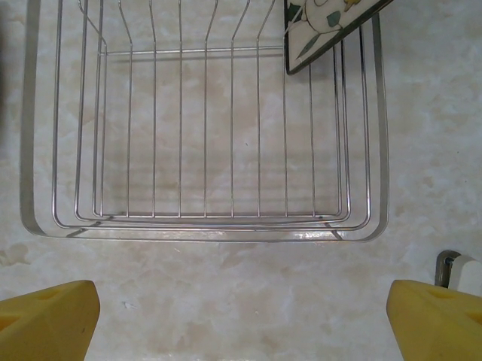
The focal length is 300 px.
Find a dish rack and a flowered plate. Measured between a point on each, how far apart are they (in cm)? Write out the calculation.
Dish rack: at (169, 128), depth ≈ 36.6 cm
Flowered plate: at (317, 24), depth ≈ 27.8 cm
Gap in the image plane ≈ 18.0 cm
Depth gap = 36.6 − 27.8 = 8.8 cm
Distance = √(gap in the image plane² + depth gap²) = √(18.0² + 8.8²) = 20.0 cm
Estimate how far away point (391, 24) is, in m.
0.358
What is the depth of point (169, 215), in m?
0.358
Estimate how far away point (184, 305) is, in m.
0.348
